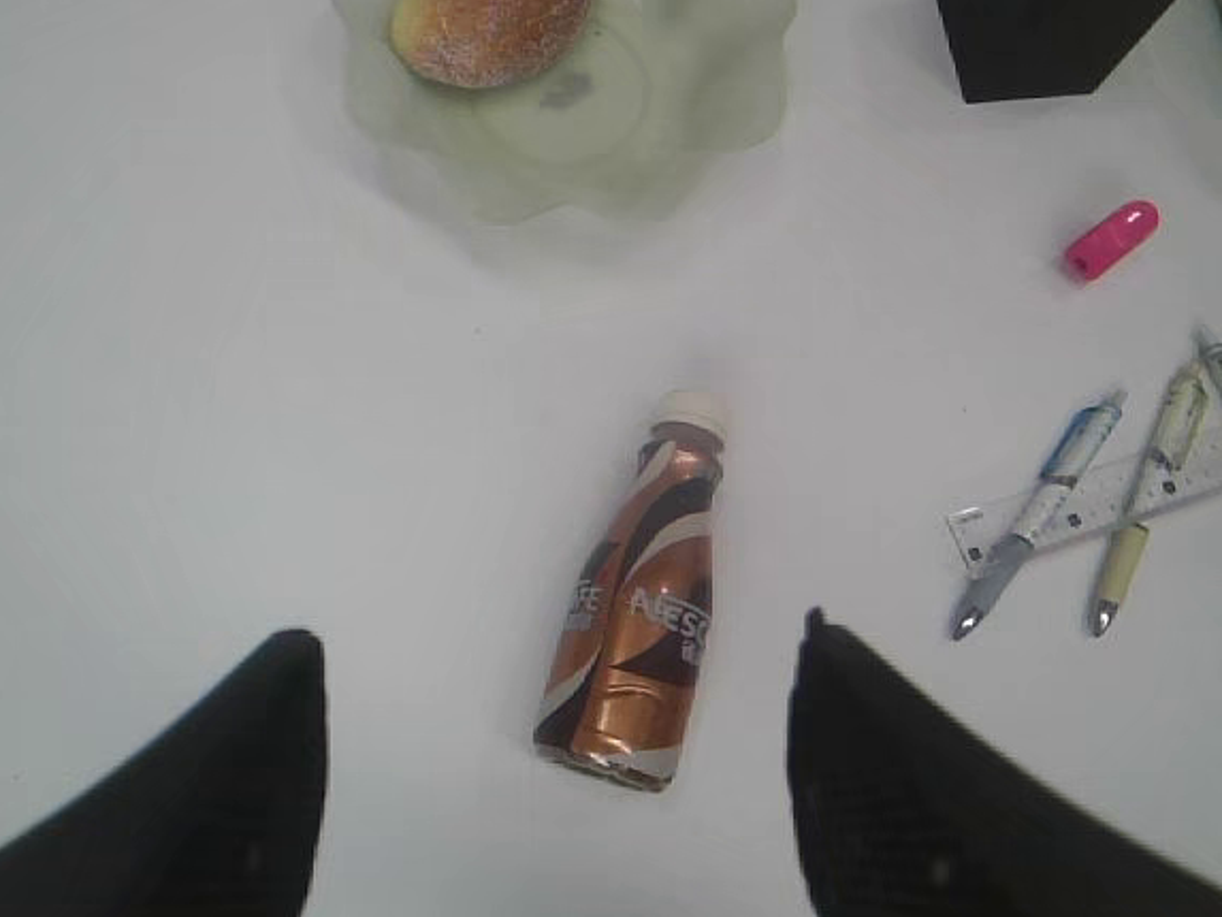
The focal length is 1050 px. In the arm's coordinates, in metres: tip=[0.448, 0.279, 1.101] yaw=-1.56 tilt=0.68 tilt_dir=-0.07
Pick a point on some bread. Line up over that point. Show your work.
Bread: at (489, 18)
Spot straight below the gripper: (495, 748)
Error right in the image ≈ -0.011 m
Error up in the image ≈ 0.322 m
Image right, in the arm's axes = (cos(yaw), sin(yaw)) = (cos(-1.56), sin(-1.56)) = (0.011, -1.000)
Image up, in the arm's axes = (-sin(yaw), cos(yaw)) = (1.000, 0.011)
Move = error right * image right + error up * image up = -0.011 * (0.011, -1.000) + 0.322 * (1.000, 0.011) = (0.322, 0.015) m
Goal = tip + move = (0.448, 0.279) + (0.322, 0.015) = (0.770, 0.294) m
Length of the move = sqrt(0.322^2 + 0.015^2) = 0.322 m
Lined up to begin with (within 0.02 m)? 0.322 >= 0.02, so no
